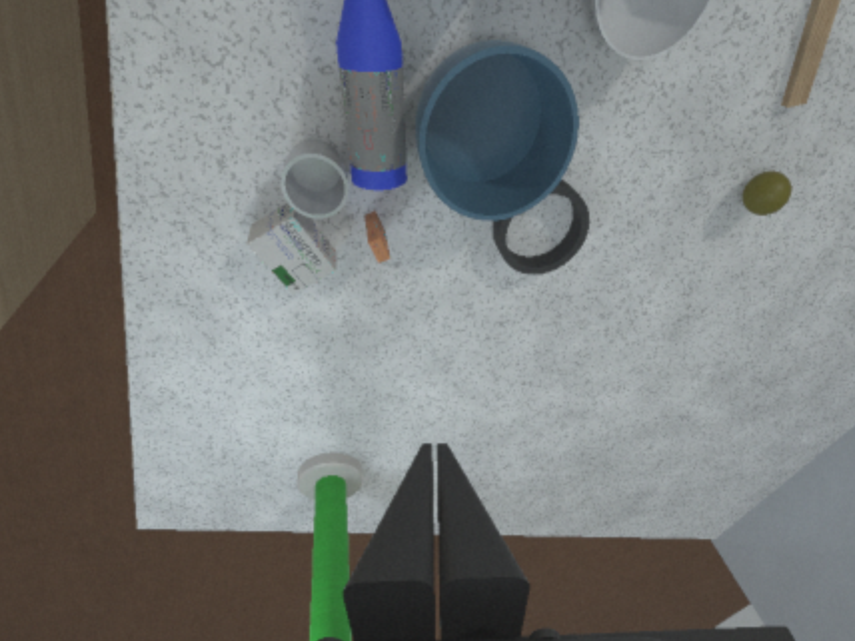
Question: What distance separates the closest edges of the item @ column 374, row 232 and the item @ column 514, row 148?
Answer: 6 centimeters

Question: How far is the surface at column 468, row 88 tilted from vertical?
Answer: 90 deg

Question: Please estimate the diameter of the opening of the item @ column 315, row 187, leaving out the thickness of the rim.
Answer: 5 centimeters

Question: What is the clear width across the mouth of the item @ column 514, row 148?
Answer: 12 centimeters

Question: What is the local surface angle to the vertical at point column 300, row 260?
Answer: 90 deg

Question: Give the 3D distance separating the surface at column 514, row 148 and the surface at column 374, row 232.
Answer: 15 centimeters

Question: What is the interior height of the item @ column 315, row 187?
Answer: 4 centimeters

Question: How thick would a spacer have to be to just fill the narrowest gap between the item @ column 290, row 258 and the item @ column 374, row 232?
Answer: 4 centimeters

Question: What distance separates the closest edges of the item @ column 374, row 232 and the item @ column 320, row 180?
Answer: 3 centimeters

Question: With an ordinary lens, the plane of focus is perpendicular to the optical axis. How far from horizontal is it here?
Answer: 37 deg

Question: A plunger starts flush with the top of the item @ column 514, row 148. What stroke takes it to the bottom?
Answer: 6 centimeters

